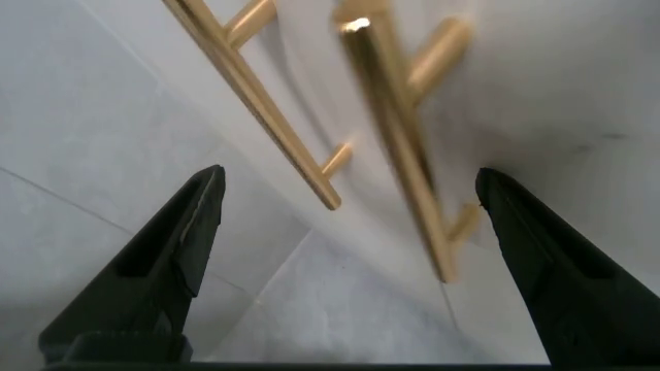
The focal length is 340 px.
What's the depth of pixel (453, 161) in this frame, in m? The camera is 0.144 m from pixel (453, 161).
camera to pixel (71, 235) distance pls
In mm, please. About 502 mm from the camera.
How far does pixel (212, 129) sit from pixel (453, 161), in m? Best guess: 0.511 m.
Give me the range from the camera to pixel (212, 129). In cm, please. The camera is 58.1 cm from pixel (212, 129).
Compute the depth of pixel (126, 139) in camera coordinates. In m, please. Around 0.498 m.
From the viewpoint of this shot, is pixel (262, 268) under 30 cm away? no
